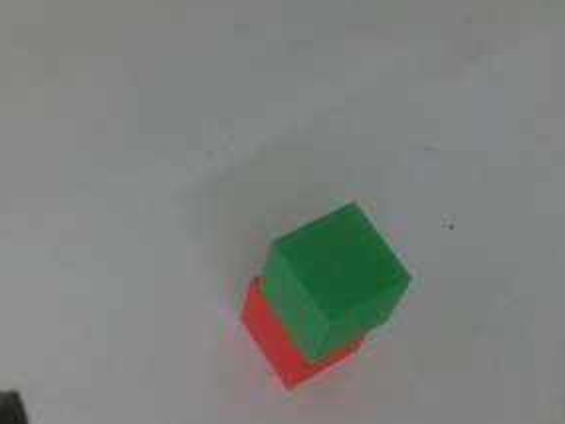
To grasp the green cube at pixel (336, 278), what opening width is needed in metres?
approx. 0.066 metres
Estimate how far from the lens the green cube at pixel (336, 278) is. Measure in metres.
approx. 0.428 metres
